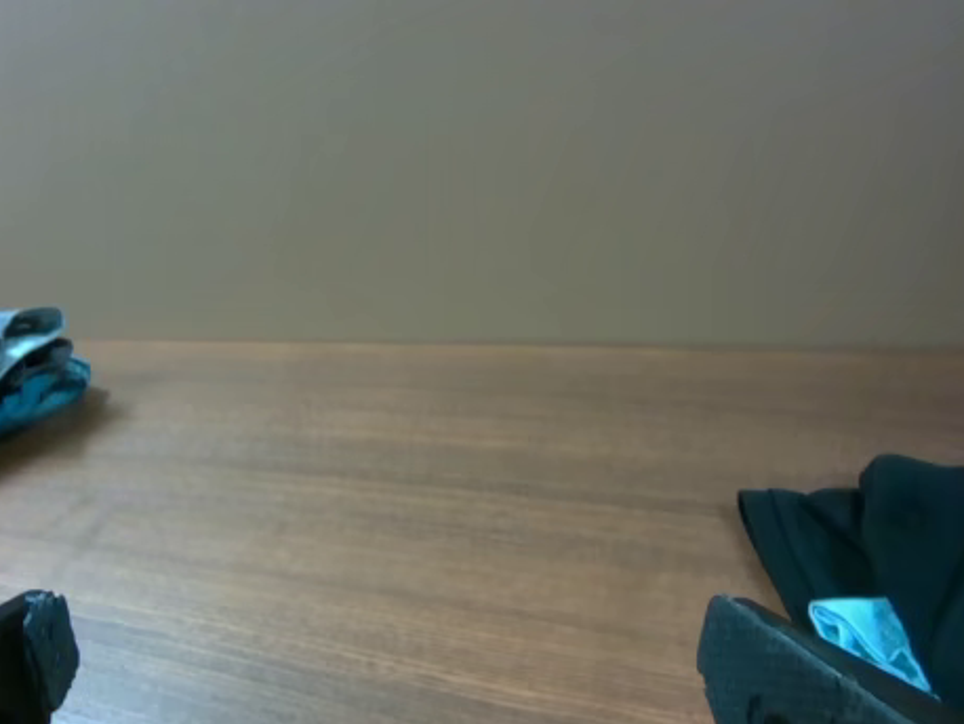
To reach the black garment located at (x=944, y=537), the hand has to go right.
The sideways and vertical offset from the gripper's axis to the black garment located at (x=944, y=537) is 25.9 cm right and 12.8 cm down.
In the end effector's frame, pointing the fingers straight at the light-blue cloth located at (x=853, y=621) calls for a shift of 19.2 cm right and 13.7 cm down.
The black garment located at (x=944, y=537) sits 31.6 cm from the camera.
